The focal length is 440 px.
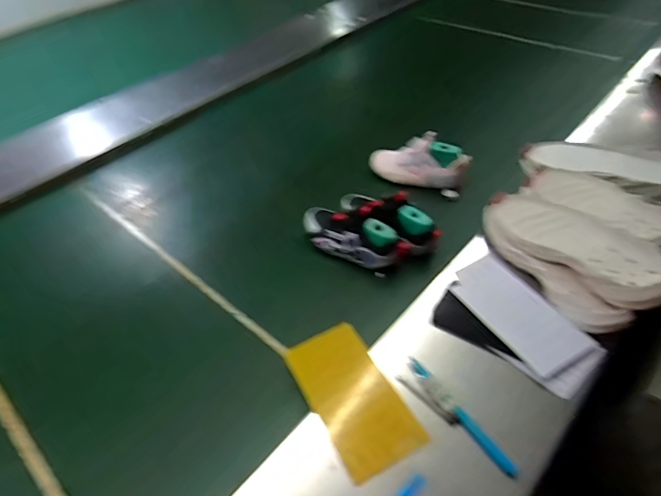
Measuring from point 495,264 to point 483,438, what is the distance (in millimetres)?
272

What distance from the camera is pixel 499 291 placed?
625 millimetres

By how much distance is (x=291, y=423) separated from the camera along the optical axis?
2.428 ft

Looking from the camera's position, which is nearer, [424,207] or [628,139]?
[424,207]

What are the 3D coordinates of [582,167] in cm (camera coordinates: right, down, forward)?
(46.0, -14.6, 81.2)

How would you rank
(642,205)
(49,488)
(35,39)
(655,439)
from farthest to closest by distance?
(35,39)
(642,205)
(655,439)
(49,488)

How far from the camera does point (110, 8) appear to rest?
194.1 centimetres

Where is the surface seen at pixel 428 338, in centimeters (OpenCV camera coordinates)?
(13.9, 12.8, 61.4)

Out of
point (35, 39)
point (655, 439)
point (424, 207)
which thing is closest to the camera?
point (655, 439)

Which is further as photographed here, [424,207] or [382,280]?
[424,207]

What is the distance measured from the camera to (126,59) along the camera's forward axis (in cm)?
187.8

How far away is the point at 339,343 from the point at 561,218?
380 mm

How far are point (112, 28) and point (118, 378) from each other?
1.782m

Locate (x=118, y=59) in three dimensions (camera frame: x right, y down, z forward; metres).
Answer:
(-0.898, -0.796, 1.862)

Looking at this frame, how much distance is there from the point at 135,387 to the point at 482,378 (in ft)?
1.774

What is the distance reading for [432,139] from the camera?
0.837m

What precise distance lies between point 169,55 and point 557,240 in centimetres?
189.1

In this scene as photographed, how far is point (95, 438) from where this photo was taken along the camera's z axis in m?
0.660

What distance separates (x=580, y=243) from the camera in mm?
609

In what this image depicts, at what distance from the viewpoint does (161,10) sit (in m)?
1.962

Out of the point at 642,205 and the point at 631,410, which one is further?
the point at 642,205

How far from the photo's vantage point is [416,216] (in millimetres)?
708

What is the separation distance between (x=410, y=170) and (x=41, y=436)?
29.68 inches
